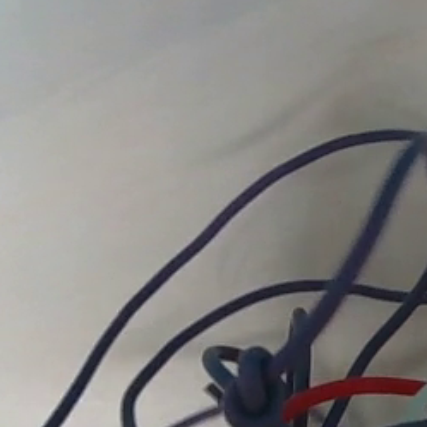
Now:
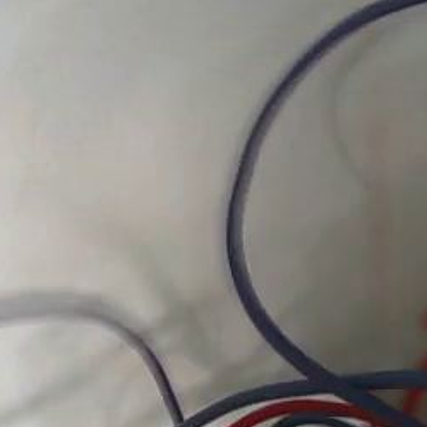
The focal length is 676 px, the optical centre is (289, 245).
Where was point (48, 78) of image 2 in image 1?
[54, 212]
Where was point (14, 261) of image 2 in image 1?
out of view
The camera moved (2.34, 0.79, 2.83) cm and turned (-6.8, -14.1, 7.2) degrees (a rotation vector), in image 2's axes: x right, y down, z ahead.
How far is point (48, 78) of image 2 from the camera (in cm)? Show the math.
Same point in image 1: (54, 212)
Lens distortion: small
Without the rotation = (54, 212) rotated by (6.8, 14.1, -7.2) degrees = (220, 153)
Parallax in x = 220 - 48 = 172 px
Pixels from centre = 220 - 289 = -69 px
Depth = (focal length * move right - pixels from centre * move ahead) / parallax = (676 * 2.34 - (-69) * 2.83) / 172 = (1581.84 - (-195.27)) / 172 = 1777.11 / 172 = 10.3 cm
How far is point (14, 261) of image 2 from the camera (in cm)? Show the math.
Same point in image 1: out of view, so can't triangulate
Depth by eye ~ 11.8 cm
